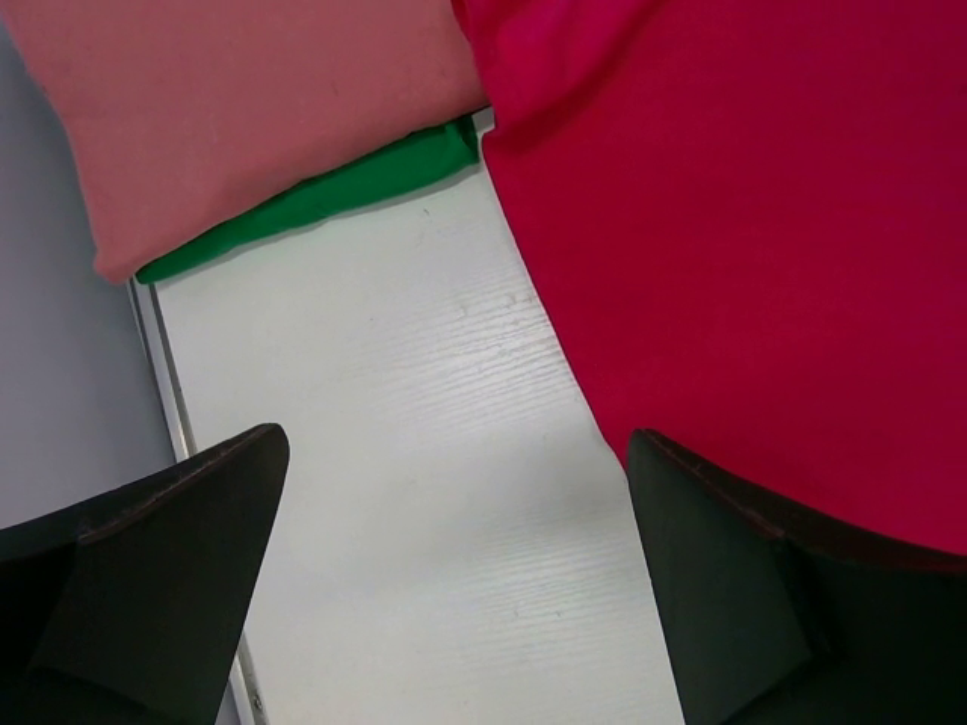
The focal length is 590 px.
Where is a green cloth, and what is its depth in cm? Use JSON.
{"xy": [431, 154], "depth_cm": 33.7}
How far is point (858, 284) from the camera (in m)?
0.302
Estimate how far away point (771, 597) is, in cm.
7.8
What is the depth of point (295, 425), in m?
0.375
